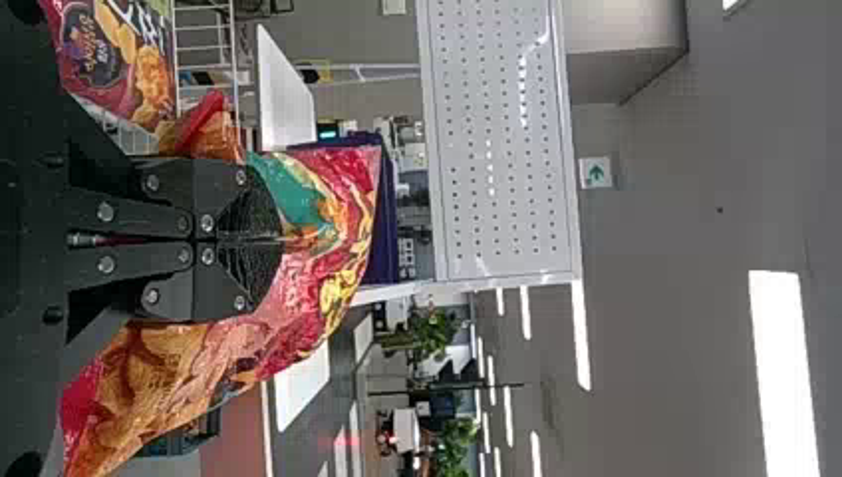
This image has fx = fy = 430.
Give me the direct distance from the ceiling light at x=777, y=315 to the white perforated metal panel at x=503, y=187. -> roughly 183.4 centimetres
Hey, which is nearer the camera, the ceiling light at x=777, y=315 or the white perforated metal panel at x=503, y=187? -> the white perforated metal panel
